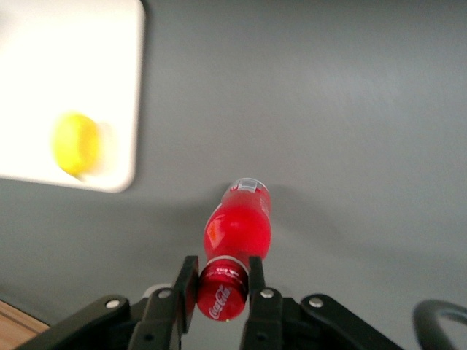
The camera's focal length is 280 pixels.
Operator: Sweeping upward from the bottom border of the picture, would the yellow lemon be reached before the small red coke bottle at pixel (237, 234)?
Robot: no
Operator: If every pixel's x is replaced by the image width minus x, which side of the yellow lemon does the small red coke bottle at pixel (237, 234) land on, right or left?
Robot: left
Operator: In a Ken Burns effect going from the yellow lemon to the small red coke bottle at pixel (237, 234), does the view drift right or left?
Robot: right
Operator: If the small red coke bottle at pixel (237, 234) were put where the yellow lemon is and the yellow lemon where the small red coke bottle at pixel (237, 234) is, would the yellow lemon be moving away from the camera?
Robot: no
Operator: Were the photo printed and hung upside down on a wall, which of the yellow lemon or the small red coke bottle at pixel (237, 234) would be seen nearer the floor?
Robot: the yellow lemon
